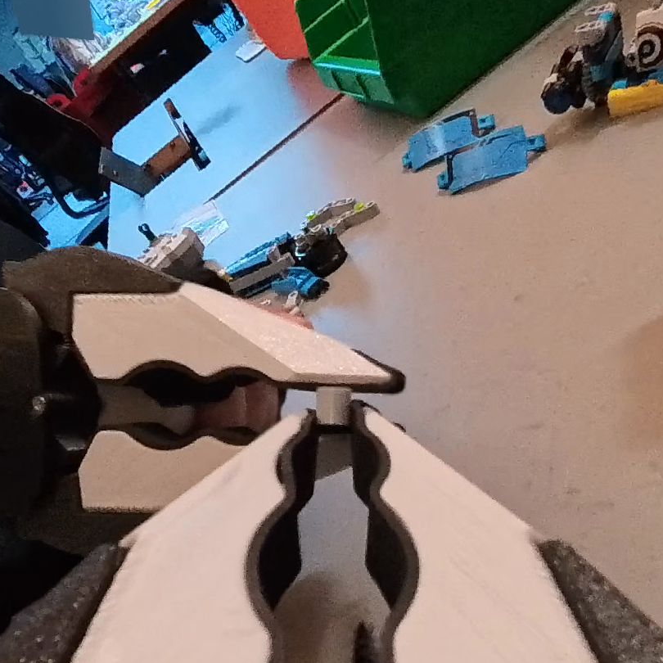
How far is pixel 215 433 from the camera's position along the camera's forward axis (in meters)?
0.17

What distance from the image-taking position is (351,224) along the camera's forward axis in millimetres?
510

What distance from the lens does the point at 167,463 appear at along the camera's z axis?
0.18m

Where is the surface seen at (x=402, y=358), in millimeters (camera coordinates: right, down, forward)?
(36, 17, 340)

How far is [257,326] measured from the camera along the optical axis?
17.2 centimetres

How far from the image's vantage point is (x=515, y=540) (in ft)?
0.30

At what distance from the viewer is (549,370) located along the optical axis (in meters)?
0.27

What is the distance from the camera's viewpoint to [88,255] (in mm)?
199

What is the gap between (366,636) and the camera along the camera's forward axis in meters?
0.22

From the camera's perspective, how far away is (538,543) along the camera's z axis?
89 mm
